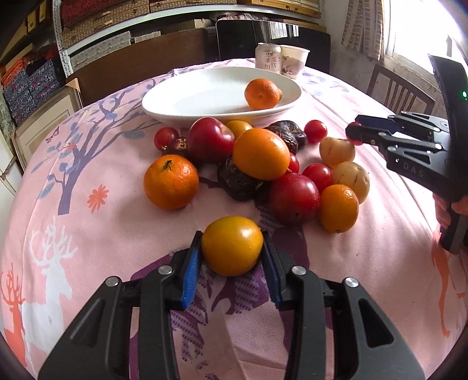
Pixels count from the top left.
[request] 2.1 cm of clearance, enough for the yellow tomato at column 233, row 240?
[reply] No
[request] Which is the more distant of the white plate and the yellow tomato at column 233, row 240?
[reply] The white plate
[request] Let me know the depth of the paper cup. Measure in cm.
[reply] 31.4 cm
